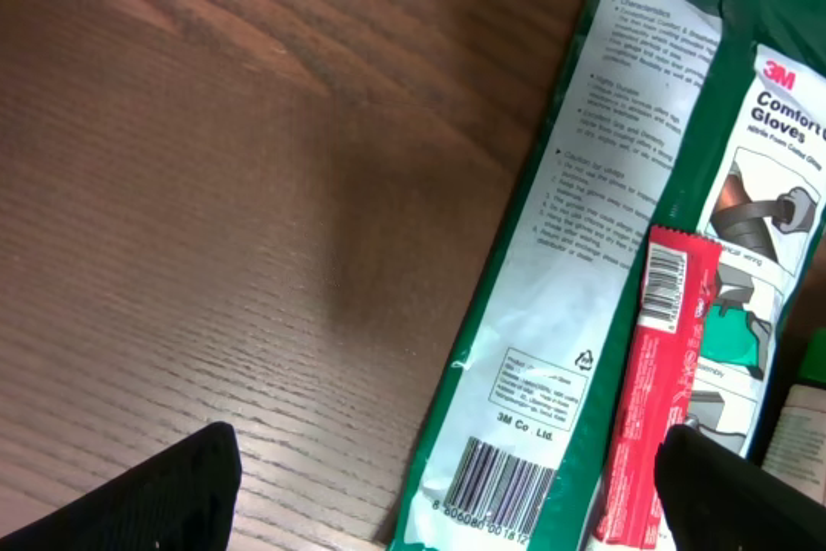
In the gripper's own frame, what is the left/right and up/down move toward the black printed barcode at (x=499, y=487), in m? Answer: right by 0.022 m and down by 0.086 m
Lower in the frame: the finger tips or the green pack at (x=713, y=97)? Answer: the finger tips
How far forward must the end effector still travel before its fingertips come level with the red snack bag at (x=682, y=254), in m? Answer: 0.109 m
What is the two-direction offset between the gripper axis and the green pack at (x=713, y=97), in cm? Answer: right by 11.0 cm and up by 4.9 cm
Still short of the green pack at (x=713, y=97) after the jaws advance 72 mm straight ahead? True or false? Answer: true
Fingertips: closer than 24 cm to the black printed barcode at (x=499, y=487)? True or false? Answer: true
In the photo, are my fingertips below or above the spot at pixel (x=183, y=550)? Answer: above
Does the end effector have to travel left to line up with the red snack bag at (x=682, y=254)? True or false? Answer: false
